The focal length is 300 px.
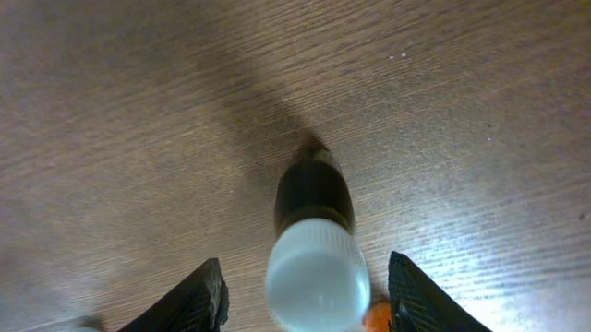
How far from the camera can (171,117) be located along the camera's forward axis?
0.615ft

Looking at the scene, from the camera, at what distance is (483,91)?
172 millimetres

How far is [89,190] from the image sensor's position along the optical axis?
0.660ft

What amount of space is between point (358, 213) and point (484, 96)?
0.101m

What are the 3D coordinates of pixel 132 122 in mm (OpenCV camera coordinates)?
(-102, -27, 190)

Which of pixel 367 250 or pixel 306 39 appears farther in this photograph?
pixel 367 250

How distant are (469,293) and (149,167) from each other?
8.99 inches

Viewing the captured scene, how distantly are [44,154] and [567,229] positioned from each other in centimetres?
34.1

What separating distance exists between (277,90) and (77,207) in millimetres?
159

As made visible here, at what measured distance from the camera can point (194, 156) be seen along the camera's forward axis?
0.191 m

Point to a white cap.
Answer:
[319, 275]

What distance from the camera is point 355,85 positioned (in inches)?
6.94

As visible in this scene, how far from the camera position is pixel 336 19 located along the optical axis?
170mm

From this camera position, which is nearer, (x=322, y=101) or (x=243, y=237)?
(x=322, y=101)

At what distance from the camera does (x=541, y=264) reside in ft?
0.627

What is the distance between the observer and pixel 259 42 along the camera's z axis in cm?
17.5

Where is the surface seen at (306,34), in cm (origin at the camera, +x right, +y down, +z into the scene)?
(0.8, -7.5, 17.2)
